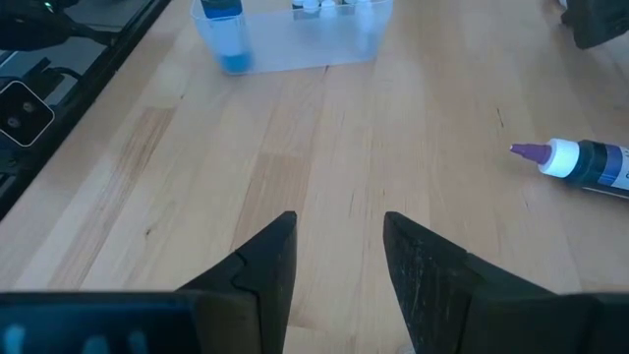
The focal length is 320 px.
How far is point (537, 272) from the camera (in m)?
0.208
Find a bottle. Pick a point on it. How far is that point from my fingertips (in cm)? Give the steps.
Where the fingertips would meet: pixel (344, 229), depth: about 10.9 cm
Bottle: pixel (588, 162), depth: about 21.9 cm
Ahead = object depth - fingertip depth = 21.9 - 10.9 = 11.0 cm
Right of the fingertips: about 18.1 cm
Down from the fingertips: about -2.7 cm
Straight-line distance = sqrt(ahead^2 + right^2 + down^2) = sqrt(11.0^2 + 18.1^2 + (-2.7)^2) = 21.4 cm
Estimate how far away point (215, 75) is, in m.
0.335
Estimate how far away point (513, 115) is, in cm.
28.5
